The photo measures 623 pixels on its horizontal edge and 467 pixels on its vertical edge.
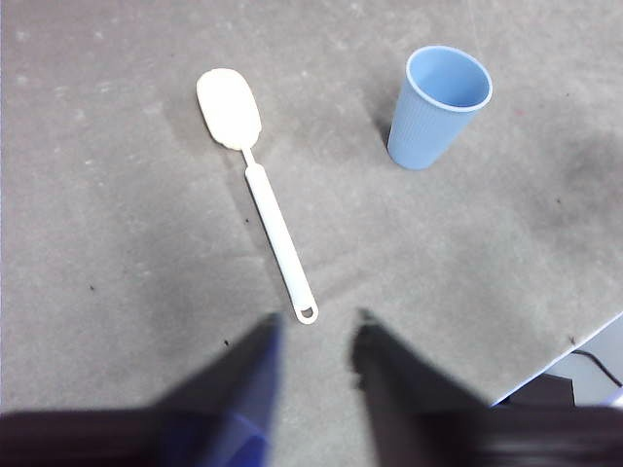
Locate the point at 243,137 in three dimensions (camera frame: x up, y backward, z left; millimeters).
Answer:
(98, -448, 76)

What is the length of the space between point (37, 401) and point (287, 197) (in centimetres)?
26.9

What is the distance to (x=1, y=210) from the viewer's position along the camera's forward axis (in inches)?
15.83

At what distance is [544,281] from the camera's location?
447 mm

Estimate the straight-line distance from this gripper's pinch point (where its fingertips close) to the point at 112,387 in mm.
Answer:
278

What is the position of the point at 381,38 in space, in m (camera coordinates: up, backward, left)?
(0.265, -0.601, -0.084)

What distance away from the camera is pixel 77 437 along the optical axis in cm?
5.3

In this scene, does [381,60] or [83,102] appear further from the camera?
[381,60]

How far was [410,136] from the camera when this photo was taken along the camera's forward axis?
1.462 feet

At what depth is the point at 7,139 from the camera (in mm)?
440

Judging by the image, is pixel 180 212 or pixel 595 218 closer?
pixel 180 212

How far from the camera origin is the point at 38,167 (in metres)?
0.430

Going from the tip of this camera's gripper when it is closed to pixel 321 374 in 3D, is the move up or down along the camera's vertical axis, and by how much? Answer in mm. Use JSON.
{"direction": "down", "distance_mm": 90}

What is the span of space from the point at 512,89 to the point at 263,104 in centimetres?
33.0

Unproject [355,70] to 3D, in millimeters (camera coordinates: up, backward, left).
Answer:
(208, -563, -47)

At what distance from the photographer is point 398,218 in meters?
0.458

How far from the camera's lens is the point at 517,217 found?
0.482m

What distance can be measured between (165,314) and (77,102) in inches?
10.42

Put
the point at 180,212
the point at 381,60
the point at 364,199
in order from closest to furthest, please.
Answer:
1. the point at 180,212
2. the point at 364,199
3. the point at 381,60

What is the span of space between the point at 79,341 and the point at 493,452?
1.231ft

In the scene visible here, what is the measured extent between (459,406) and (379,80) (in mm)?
533

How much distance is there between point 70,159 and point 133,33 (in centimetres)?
19.7

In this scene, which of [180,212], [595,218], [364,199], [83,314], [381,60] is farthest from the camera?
[381,60]

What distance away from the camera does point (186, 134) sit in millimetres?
475

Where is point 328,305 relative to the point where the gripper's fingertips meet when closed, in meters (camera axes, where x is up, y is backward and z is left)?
(-0.037, -0.267, -0.009)

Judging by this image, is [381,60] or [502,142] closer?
[502,142]

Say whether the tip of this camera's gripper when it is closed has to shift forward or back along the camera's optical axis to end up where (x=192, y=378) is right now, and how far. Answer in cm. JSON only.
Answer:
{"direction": "back", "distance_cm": 4.3}
